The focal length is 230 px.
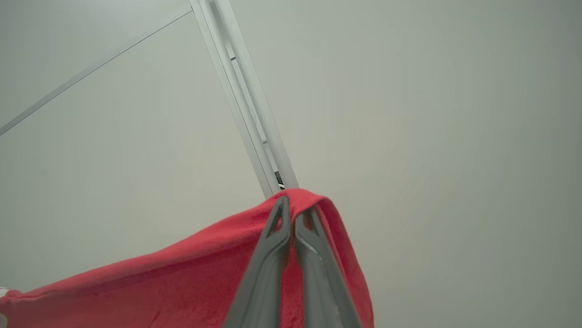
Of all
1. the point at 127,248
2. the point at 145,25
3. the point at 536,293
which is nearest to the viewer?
the point at 536,293

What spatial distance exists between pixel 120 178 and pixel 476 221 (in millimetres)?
770

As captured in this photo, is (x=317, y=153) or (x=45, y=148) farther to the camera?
(x=45, y=148)

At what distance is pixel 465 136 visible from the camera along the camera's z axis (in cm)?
38.5

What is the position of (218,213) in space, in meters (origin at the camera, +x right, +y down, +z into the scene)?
(-0.163, 0.111, 0.495)

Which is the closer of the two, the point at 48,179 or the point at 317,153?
the point at 317,153

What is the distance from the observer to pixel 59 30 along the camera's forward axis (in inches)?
21.51

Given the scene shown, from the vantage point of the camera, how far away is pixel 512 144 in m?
0.36

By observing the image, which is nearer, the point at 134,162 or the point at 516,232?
the point at 516,232

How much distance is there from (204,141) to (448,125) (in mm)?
473

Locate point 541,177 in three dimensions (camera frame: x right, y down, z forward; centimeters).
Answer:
(40.9, 2.1, 35.2)

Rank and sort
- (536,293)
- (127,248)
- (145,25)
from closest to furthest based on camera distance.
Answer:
(536,293), (145,25), (127,248)

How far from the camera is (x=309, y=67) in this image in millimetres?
444

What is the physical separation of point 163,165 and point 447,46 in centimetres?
60.9

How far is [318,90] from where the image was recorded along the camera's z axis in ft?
1.46

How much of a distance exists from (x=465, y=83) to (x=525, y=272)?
1.111 feet

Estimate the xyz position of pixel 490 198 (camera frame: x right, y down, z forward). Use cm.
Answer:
(33.9, 5.8, 37.3)

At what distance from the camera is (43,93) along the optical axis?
569 millimetres

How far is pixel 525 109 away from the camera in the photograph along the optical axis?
0.36 m

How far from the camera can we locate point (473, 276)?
378 millimetres

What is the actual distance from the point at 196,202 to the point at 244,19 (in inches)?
15.37

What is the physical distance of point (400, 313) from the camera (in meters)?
0.41

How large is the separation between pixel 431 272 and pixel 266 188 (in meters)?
0.35
